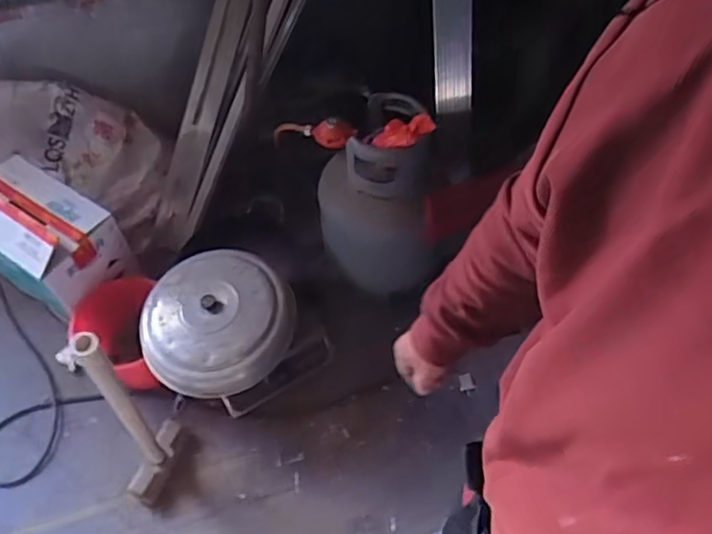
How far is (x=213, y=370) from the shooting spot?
1.268 m

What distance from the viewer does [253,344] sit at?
1.276 meters

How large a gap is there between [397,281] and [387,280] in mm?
29

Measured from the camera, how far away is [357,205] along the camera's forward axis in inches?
55.40

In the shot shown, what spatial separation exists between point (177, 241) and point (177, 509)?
0.681m

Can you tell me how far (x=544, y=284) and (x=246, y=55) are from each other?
1.441m

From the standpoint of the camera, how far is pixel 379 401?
150.8 cm

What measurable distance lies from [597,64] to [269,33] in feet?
4.680

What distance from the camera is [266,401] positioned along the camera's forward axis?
1471mm

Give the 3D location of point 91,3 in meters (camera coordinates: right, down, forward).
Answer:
(-0.635, -0.633, 1.496)

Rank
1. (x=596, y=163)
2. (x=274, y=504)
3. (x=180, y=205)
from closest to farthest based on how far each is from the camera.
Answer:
(x=596, y=163) < (x=274, y=504) < (x=180, y=205)

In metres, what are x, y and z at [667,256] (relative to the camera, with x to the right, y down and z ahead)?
(0.128, -0.004, 0.256)

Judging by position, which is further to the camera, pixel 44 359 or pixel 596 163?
pixel 44 359

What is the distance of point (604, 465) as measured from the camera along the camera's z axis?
0.306 metres

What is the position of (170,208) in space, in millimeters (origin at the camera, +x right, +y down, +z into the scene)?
(-515, -164, 1733)

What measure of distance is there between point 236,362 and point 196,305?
16.1 cm

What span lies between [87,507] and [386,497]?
0.654 meters

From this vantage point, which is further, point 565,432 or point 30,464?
point 30,464

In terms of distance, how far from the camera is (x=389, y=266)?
61.02 inches

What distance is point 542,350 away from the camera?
0.331 m

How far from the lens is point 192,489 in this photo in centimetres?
139.1

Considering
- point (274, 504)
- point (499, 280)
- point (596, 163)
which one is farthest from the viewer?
point (274, 504)

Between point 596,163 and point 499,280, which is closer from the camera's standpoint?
point 596,163
